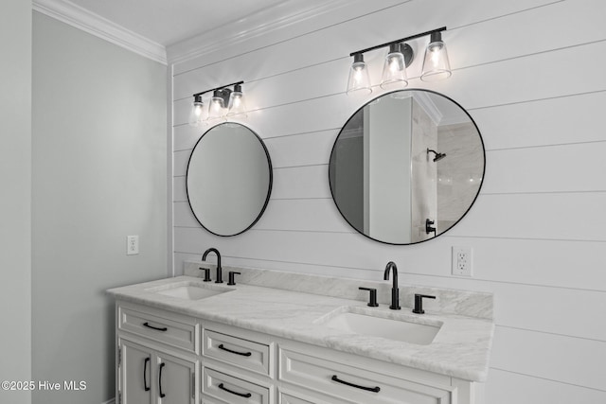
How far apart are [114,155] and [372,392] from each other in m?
2.02

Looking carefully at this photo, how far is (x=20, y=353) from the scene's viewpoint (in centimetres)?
142

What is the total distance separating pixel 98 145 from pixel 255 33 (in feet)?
3.88

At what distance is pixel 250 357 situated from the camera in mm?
1526

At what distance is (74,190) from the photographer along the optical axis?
2084 mm

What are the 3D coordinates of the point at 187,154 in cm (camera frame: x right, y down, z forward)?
(-82, -34, 256)

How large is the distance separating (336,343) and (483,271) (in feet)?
2.43

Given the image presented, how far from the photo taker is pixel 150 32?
240 cm

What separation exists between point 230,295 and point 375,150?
108 centimetres

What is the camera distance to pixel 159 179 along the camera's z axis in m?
2.61

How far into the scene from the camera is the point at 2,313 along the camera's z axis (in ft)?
4.50

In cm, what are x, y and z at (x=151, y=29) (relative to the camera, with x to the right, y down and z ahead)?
(-100, -113, 236)

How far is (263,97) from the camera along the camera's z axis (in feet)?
7.25

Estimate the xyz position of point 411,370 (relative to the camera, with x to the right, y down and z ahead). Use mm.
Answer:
(350, 544, 1161)

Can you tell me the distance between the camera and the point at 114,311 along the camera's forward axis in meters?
2.29

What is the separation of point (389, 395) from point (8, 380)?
4.69ft

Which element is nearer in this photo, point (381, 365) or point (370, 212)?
point (381, 365)

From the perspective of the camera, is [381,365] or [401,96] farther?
[401,96]

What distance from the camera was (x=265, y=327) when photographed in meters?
1.44

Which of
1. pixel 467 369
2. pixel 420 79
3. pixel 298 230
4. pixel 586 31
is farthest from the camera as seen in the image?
pixel 298 230

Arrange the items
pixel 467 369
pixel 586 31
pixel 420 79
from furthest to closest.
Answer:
pixel 420 79
pixel 586 31
pixel 467 369

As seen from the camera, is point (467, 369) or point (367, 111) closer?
point (467, 369)

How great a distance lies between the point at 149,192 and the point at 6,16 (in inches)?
51.4
